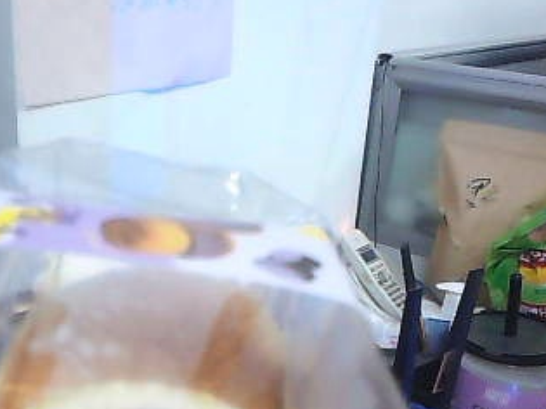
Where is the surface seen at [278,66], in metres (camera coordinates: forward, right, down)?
(1.025, 0.006, -0.176)

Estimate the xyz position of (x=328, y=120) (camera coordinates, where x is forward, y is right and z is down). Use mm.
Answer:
(1147, 78, -120)

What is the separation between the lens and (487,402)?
95.8 cm

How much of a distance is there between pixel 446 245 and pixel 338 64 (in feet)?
1.115

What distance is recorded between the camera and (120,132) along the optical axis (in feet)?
2.764

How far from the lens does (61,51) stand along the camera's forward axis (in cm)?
75.9

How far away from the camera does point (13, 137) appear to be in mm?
747

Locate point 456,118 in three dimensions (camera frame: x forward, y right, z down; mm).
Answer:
(1328, 295, -138)

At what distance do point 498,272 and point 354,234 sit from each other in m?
0.234

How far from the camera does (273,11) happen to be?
0.990m

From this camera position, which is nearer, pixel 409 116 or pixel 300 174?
pixel 300 174

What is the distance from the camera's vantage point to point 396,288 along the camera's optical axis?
1194 mm

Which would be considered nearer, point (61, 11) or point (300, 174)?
point (61, 11)

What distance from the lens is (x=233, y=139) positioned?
99.2cm

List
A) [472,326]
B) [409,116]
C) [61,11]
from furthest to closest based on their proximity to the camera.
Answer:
[409,116] → [472,326] → [61,11]

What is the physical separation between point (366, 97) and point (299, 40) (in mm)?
203

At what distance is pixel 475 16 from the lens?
1659 millimetres

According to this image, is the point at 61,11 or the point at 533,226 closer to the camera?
the point at 61,11

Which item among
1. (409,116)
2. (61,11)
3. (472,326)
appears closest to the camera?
(61,11)

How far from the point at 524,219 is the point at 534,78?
233mm

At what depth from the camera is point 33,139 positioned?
2.486ft

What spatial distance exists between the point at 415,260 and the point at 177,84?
2.153ft

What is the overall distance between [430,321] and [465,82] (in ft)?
1.460
